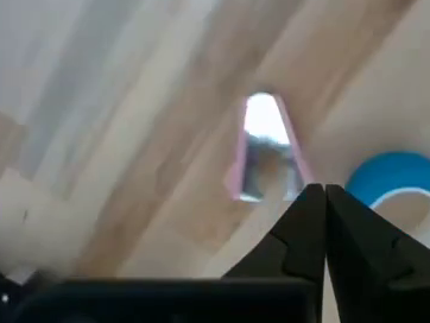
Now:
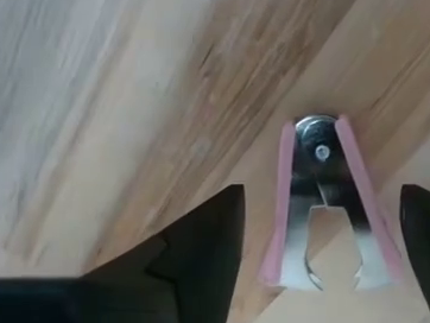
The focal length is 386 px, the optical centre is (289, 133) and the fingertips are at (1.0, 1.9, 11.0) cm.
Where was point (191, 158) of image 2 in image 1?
[188, 123]
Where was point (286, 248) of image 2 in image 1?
[246, 179]
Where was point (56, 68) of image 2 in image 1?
[106, 67]
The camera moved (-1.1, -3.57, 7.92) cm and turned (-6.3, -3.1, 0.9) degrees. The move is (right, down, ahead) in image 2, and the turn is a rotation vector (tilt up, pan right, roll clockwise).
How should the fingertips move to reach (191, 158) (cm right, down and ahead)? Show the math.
In image 1: (188, 123)
Lens distortion: small
With the camera's turn undone = (188, 123) rotated by (6.3, 3.1, -0.9) degrees = (209, 82)
Shift in y = 82 - 158 = -76 px
Pixels from centre = 82 - 133 = -51 px
Depth = (focal length × move down - pixels from centre × move ahead) / shift = (386 × (-3.57) - (-51) × 7.92) / (-76) = (-1378.02 - (-403.92)) / (-76) = -974.1 / (-76) = 12.8 cm
Right of the camera = (x - centre x) × depth / focal length = (191 - 289) × 12.8 / 386 = -3.2 cm
Down from the camera = (y - centre y) × depth / focal length = (158 - 133) × 12.8 / 386 = 0.8 cm
Offset = (right, down, depth) - fingertips = (-3.2, 0.8, 12.8) - (1.0, 1.9, 11.0) = (-4.2, -1.1, 1.8) cm
Between the fingers? no
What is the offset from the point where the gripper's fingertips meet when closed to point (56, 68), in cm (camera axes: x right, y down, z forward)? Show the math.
In image 1: (106, 67)
Lens distortion: small
With the camera's turn undone = (106, 67) rotated by (6.3, 3.1, -0.9) degrees = (126, 27)
Shift in x = 126 - 56 = 70 px
Pixels from centre = 126 - 289 = -163 px
Depth = (focal length × move right - pixels from centre × move ahead) / shift = (386 × (-1.1) - (-163) × 7.92) / 70 = (-424.6 - (-1290.96)) / 70 = 866.36 / 70 = 12.4 cm
Right of the camera = (x - centre x) × depth / focal length = (56 - 289) × 12.4 / 386 = -7.5 cm
Down from the camera = (y - centre y) × depth / focal length = (68 - 133) × 12.4 / 386 = -2.1 cm
Offset = (right, down, depth) - fingertips = (-7.5, -2.1, 12.4) - (1.0, 1.9, 11.0) = (-8.5, -4.0, 1.4) cm
Between the fingers? no
